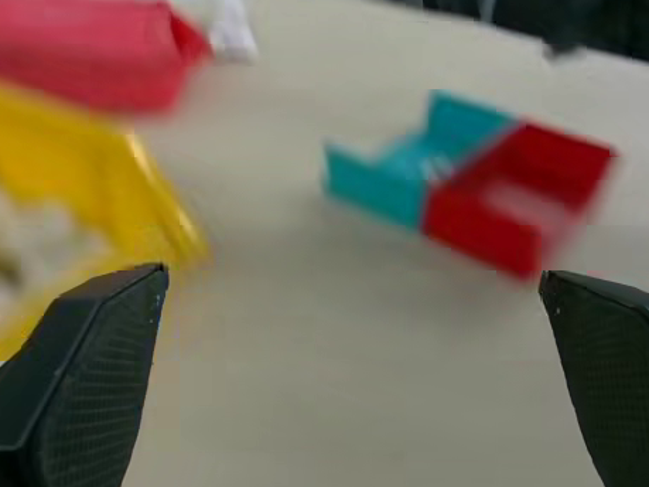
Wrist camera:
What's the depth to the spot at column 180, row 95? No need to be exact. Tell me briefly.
50 cm from the camera.

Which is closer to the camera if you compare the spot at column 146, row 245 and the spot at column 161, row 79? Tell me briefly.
Should be the spot at column 146, row 245.

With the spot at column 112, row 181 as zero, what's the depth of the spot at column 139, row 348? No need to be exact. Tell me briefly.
Looks like -19 cm.

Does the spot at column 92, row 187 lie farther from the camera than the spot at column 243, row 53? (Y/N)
N.

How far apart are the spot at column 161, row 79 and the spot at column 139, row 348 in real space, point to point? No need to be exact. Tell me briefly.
Around 45 cm, point to point.

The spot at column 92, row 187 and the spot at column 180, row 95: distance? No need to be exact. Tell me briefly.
roughly 24 cm

